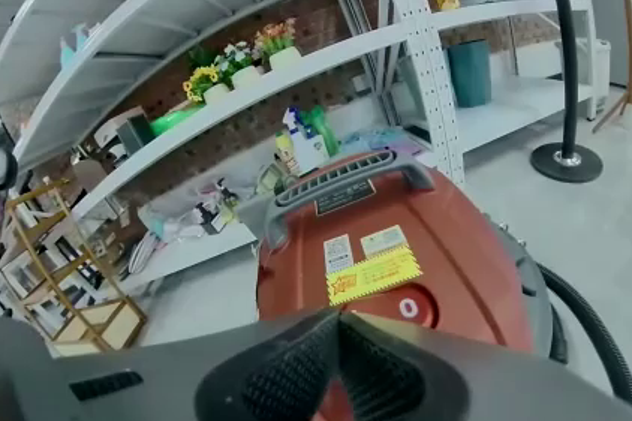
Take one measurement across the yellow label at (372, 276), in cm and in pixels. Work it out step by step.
Actual size ~ 6.2 cm
Edges: (328, 295), (415, 258)
Size in pixels = sqrt((415 - 328)**2 + (295 - 258)**2) = 95 px
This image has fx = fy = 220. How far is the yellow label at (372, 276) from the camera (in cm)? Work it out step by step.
Distance from the camera = focal length * actual size / size in pixels = 220 * 6.2 / 95 = 14.4 cm
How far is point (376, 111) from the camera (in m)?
1.24
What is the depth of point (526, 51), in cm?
113.8
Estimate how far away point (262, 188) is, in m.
0.95
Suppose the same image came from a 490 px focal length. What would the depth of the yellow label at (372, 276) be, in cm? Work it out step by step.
Distance from the camera = focal length * actual size / size in pixels = 490 * 6.2 / 95 = 32.0 cm
